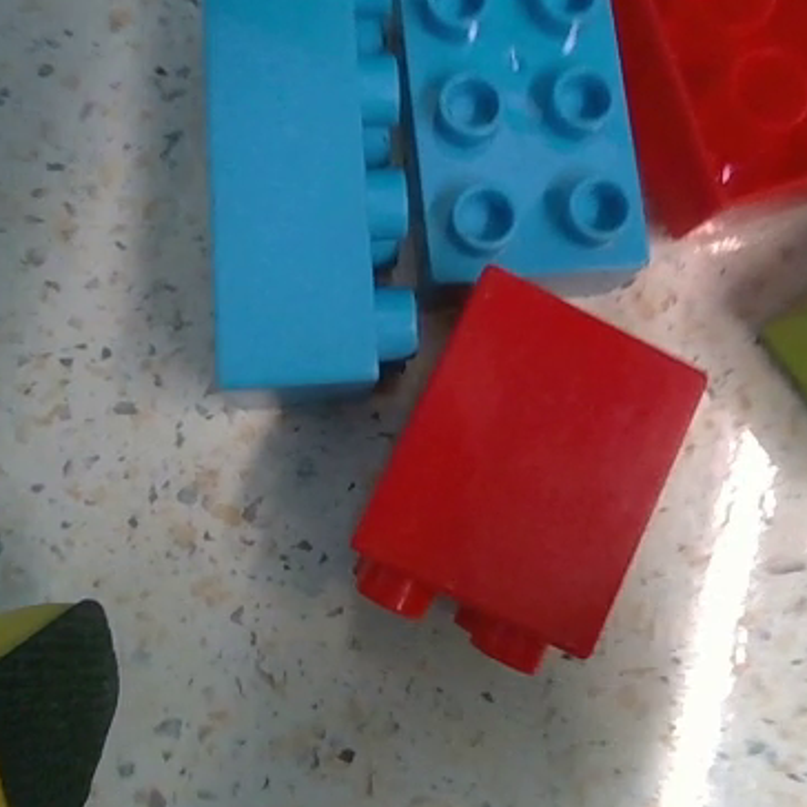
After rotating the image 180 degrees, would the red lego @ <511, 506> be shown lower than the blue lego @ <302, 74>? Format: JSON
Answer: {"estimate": "no"}
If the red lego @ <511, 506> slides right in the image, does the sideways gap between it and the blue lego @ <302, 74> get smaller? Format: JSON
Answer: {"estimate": "no"}
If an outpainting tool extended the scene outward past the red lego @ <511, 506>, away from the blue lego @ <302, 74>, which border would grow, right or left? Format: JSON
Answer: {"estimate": "right"}
